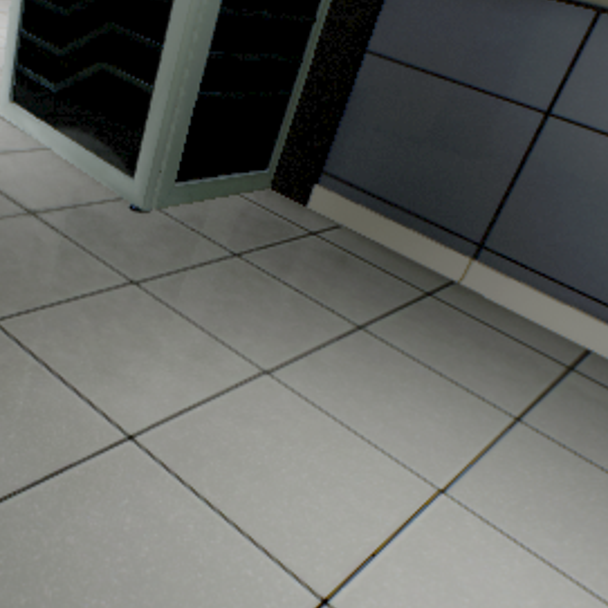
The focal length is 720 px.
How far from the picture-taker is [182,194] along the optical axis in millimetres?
2711

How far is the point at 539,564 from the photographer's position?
1.60 metres

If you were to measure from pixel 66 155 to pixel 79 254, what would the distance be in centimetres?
81

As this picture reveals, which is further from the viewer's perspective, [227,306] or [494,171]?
[494,171]

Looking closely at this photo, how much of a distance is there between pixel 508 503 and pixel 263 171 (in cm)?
184

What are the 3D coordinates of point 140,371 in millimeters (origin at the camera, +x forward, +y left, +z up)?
(1692, 404, -165)

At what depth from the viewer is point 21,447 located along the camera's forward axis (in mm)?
1324

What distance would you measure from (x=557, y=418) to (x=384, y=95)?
1382mm

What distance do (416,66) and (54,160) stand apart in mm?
1405

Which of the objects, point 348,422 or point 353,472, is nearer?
point 353,472

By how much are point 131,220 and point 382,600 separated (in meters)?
1.57

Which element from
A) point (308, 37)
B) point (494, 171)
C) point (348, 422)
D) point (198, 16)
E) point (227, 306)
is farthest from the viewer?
point (308, 37)

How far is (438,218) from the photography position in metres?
2.91

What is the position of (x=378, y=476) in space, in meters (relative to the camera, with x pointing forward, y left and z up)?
(1.66, -0.15, -0.39)

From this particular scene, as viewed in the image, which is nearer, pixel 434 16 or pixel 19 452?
pixel 19 452

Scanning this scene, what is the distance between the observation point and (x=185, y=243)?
243 centimetres

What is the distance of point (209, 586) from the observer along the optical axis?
3.98ft

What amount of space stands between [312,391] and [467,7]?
5.15 feet

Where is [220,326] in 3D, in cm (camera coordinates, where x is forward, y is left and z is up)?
(202, 25, -7)

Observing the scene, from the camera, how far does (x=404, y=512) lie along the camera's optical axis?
1586mm

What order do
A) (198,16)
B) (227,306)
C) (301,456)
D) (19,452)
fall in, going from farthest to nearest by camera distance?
(198,16)
(227,306)
(301,456)
(19,452)

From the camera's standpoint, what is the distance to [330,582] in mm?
1331

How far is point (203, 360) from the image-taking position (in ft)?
6.01
